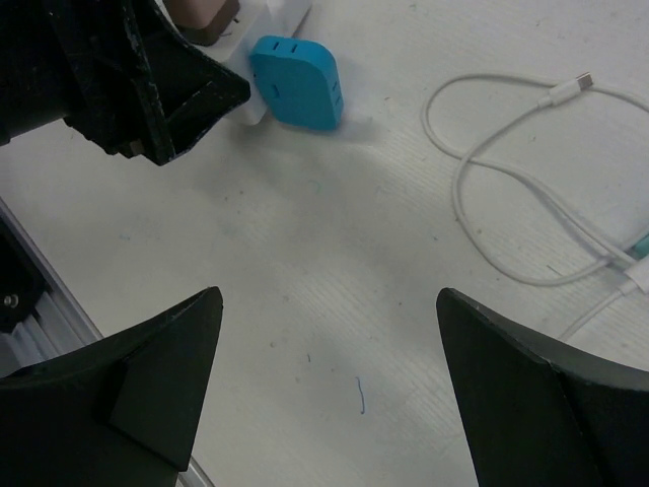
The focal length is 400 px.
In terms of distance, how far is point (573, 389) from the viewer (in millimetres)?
66

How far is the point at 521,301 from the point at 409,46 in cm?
19.1

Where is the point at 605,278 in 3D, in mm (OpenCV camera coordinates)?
(153, 16, 221)

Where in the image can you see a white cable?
[507, 183]

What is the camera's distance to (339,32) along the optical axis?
0.31 meters

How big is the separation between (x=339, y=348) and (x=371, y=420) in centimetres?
5.1

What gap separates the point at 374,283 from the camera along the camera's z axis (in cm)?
27.2

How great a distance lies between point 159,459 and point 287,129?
10.26 inches

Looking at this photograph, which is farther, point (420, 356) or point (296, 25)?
point (296, 25)

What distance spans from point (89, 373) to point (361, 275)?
8.44 inches

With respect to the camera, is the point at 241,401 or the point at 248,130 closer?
the point at 241,401

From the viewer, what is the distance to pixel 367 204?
28.0 cm

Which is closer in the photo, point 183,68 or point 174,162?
point 183,68

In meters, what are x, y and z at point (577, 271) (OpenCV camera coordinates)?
(0.140, 0.012, 0.227)

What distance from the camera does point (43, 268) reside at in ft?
1.33

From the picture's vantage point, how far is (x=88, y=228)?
388 millimetres

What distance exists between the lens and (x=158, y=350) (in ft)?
0.32

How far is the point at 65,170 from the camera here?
0.41 meters
